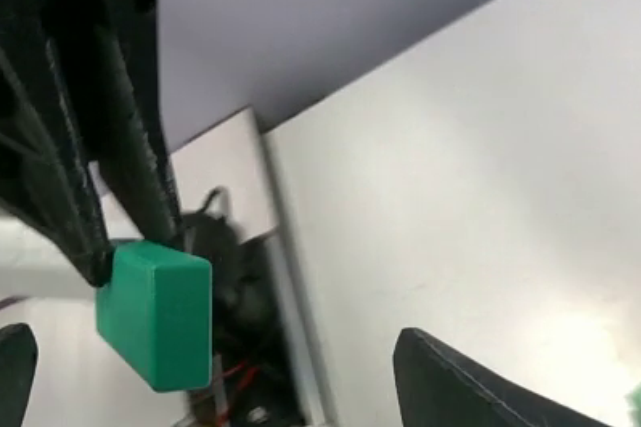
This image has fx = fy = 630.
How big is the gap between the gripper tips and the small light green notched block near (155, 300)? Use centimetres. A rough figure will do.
2 cm
